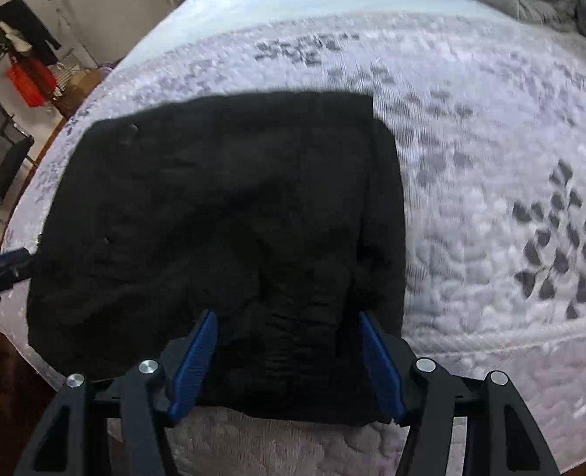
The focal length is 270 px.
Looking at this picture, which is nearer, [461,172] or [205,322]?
[205,322]

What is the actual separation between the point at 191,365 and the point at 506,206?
0.252 metres

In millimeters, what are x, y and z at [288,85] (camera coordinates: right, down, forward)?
(-5, -197, 308)

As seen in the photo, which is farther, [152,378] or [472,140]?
[472,140]

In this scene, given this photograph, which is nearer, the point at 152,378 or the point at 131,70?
the point at 152,378

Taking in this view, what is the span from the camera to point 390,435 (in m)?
0.136

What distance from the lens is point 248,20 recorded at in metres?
0.522

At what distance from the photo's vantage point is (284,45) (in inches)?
15.06

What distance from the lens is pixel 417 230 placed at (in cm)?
19.2

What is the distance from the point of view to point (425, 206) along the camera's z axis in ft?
0.646

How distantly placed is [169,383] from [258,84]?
0.363m

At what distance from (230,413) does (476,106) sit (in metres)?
0.387

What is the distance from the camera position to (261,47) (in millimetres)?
399

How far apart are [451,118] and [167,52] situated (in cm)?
70.1

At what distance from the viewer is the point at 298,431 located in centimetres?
15.1

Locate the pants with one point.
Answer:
(221, 216)

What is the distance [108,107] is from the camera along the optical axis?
440 mm

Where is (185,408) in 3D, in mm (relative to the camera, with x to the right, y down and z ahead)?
(-33, 52, 65)
